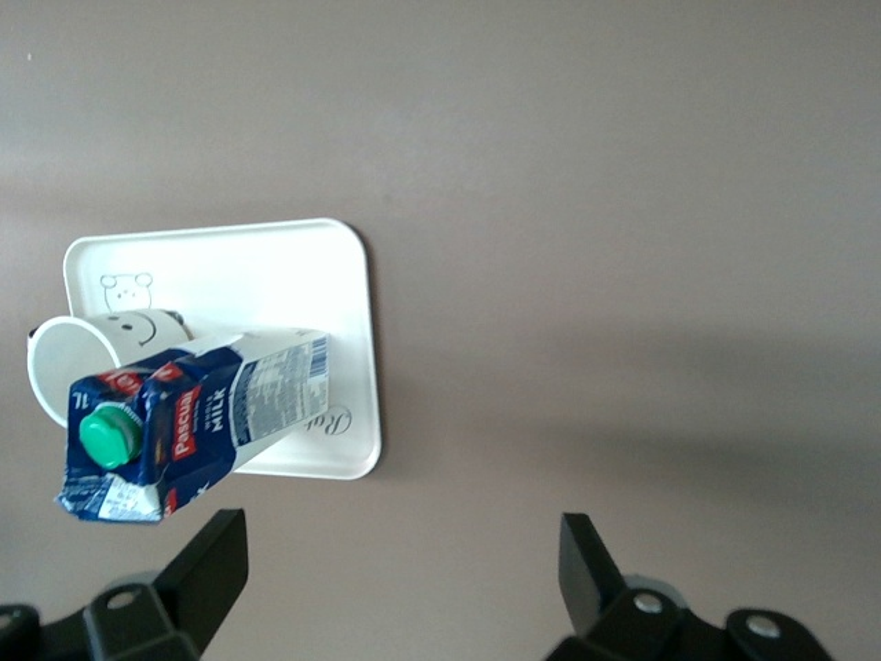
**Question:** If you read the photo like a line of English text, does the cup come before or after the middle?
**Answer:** before

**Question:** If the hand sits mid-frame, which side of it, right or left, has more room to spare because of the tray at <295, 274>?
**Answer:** right

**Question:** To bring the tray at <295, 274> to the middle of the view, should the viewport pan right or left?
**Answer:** left

